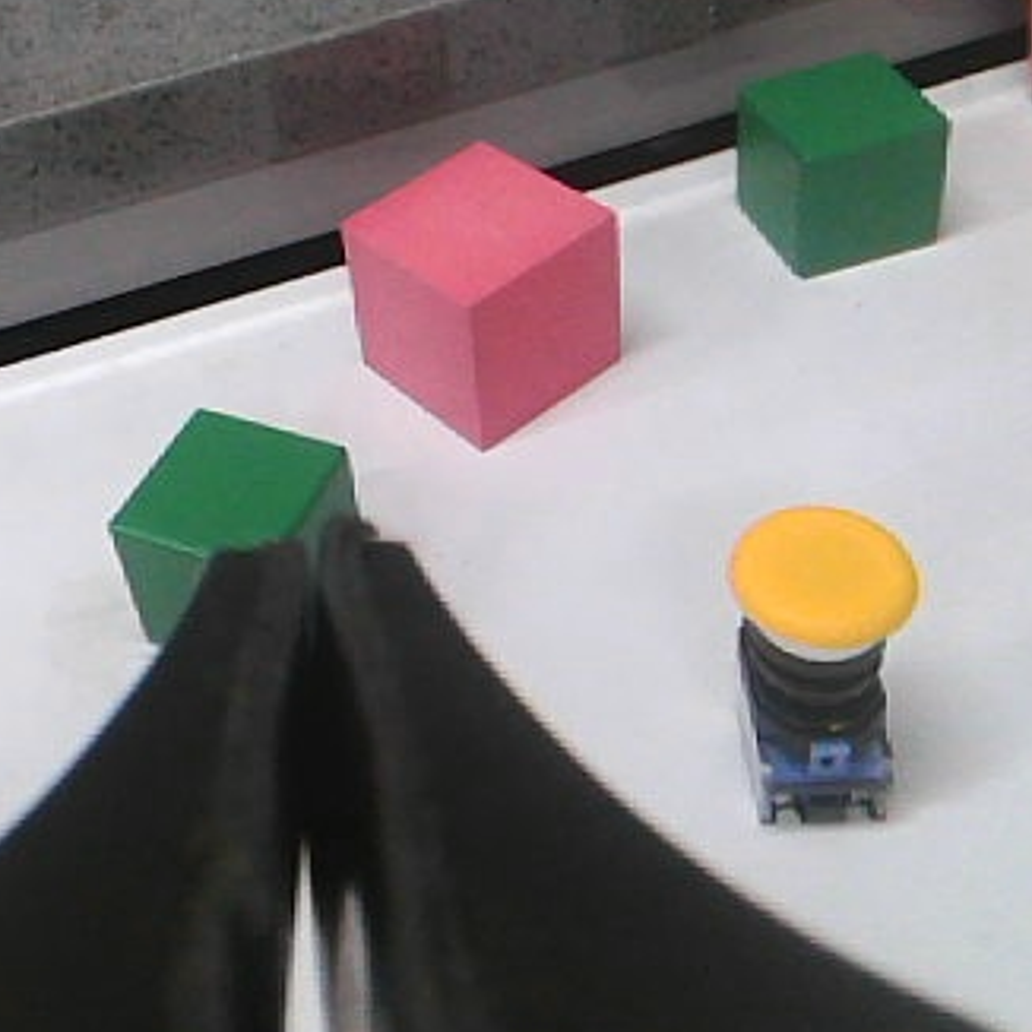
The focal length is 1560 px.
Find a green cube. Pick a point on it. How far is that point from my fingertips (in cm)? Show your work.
Where the fingertips would meet: pixel (300, 737), depth: about 11.6 cm
Green cube: pixel (226, 517), depth: about 40.7 cm
Forward = object depth - fingertip depth = 40.7 - 11.6 = 29.1 cm
Right of the fingertips: about -2.0 cm
Down from the fingertips: about 2.5 cm
Distance = sqrt(forward^2 + right^2 + down^2) = sqrt(29.1^2 + (-2.0)^2 + 2.5^2) = 29.3 cm
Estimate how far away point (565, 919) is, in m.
0.065
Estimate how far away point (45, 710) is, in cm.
42.7
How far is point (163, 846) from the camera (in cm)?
7.3
